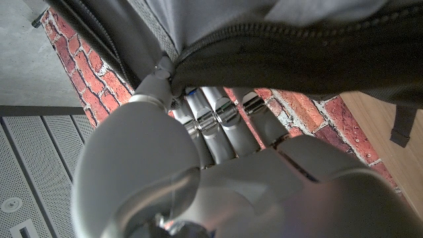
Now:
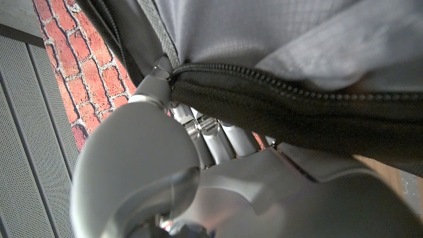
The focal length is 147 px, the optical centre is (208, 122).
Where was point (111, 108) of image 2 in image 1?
hidden
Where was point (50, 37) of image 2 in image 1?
[87, 103]
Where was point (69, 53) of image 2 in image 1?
[103, 111]
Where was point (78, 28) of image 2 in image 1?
[106, 87]
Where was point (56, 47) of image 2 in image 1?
[93, 109]
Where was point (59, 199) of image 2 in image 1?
out of view
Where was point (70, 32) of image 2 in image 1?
[101, 93]
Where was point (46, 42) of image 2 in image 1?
[85, 108]
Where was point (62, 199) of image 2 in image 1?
out of view
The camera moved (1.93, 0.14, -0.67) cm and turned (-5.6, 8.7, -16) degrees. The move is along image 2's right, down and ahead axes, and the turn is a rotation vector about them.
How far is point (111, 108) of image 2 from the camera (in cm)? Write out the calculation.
Same point in image 1: hidden, so can't triangulate
Depth by eye ≈ 54.3 cm
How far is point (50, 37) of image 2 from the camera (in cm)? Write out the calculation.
Same point in image 1: (87, 103)
Lens distortion: small, but non-square pixels can throw off triangulation
Depth by eye ≈ 53.7 cm
